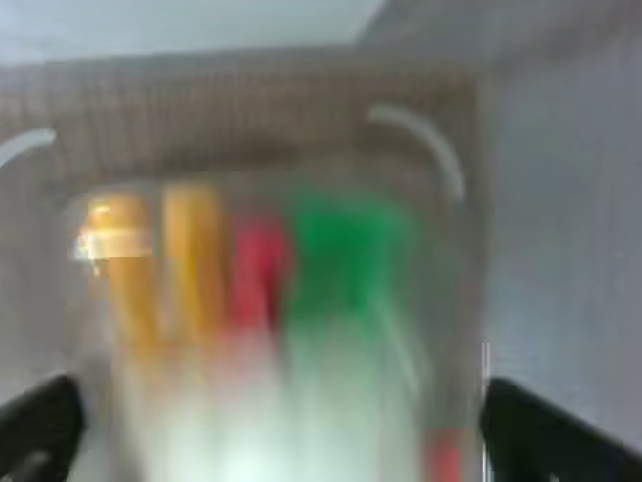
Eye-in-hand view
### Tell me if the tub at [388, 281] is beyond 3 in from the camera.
Yes.

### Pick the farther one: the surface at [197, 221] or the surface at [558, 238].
The surface at [558, 238].

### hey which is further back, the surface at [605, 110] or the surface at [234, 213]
The surface at [605, 110].

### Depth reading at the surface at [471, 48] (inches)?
Roughly 5.4 in.

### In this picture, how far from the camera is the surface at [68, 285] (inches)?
Roughly 4.7 in.

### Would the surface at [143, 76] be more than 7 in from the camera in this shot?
No.

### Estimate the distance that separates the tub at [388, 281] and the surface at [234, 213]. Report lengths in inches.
Roughly 2.1 in.

